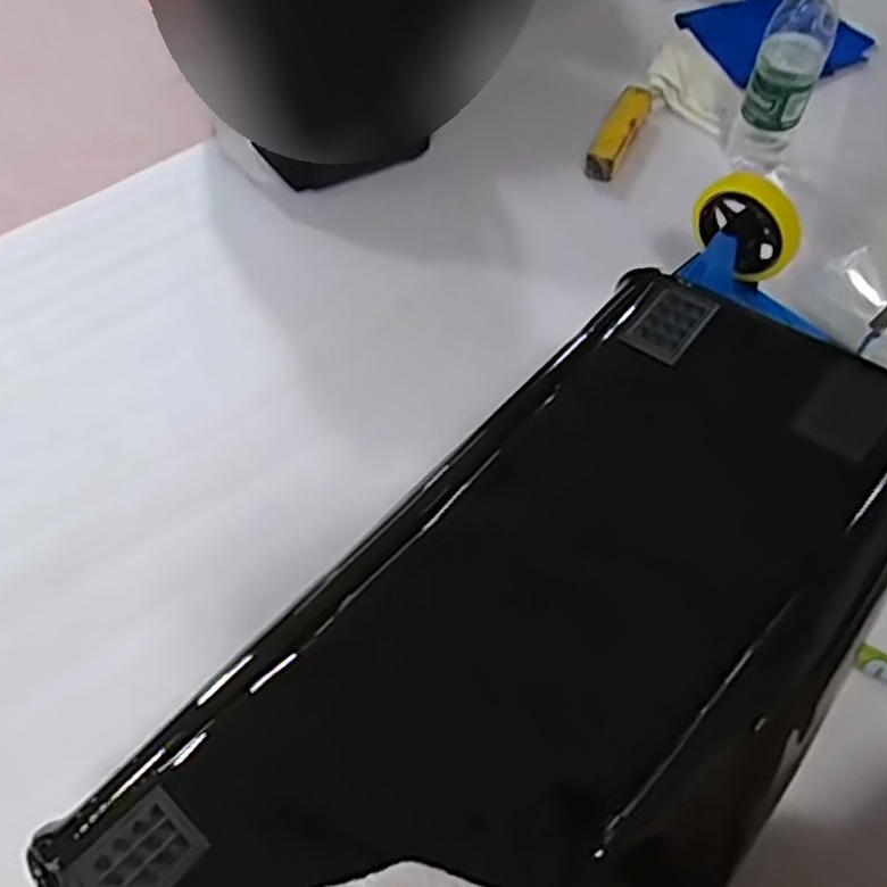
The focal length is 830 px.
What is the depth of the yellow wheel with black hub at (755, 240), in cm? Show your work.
Opposite edges: (708, 187), (791, 261)
Actual span ≈ 9.6 cm
Span in pixels = √((791 − 708)² + (261 − 187)²) = 111 px
Distance = focal length × actual span ÷ span in pixels = 830 × 9.6 ÷ 111 = 71.8 cm
